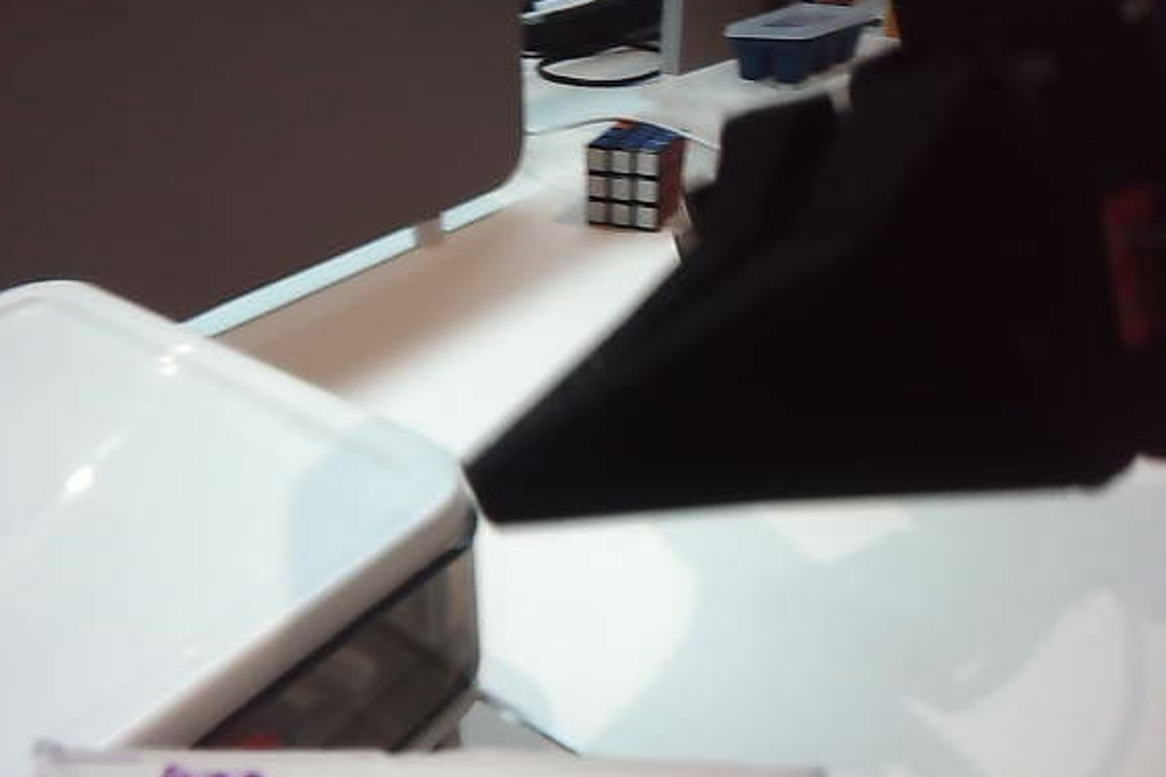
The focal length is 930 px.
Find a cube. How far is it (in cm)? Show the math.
Pixel: (633, 161)
Endpoints: (629, 228), (637, 121)
Size in pixels = sqrt((637 - 629)**2 + (228 - 121)**2) = 107 px
Actual size ~ 7.8 cm
Distance = focal length * actual size / size in pixels = 930 * 7.8 / 107 = 67.8 cm
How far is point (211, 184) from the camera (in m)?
0.52
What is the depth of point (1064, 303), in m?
0.12
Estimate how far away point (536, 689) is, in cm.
34.5
